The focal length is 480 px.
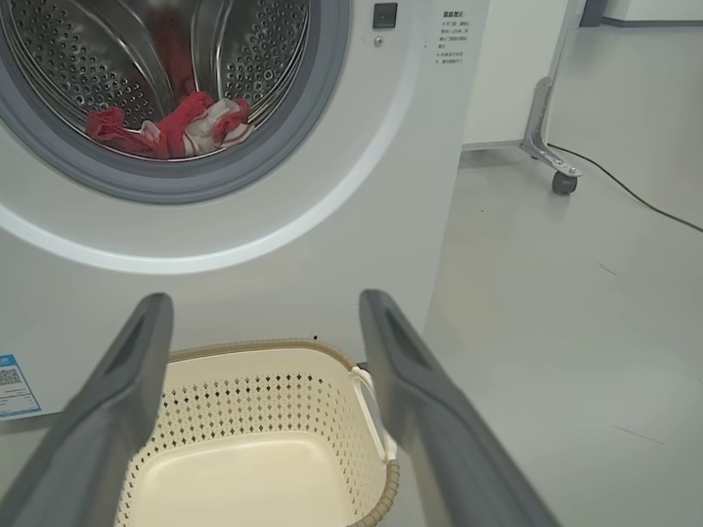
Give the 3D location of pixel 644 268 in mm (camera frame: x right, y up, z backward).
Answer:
(506, -7, -946)

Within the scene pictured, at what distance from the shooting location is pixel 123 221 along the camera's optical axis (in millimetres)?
437

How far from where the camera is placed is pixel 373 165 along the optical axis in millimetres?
469

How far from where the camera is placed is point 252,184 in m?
0.46

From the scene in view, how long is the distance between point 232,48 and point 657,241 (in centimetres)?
86.9

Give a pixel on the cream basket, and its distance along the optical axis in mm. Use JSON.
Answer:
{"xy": [258, 445], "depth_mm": 546}

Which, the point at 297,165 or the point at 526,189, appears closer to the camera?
the point at 297,165

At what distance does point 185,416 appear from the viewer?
50.8 cm

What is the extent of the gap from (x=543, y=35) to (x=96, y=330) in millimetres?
1061

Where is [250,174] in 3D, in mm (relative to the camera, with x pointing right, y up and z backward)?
(-95, 83, -447)

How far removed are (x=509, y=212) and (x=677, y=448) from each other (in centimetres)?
54.3

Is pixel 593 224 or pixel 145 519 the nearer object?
pixel 145 519

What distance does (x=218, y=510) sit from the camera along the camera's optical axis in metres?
0.49

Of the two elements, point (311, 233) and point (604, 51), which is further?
point (604, 51)

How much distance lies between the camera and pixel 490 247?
961mm

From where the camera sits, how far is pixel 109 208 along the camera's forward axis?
0.42 metres

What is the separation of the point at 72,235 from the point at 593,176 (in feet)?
3.88

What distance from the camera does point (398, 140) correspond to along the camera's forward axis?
0.46 metres

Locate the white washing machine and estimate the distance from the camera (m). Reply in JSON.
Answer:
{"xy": [414, 171], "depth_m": 0.488}
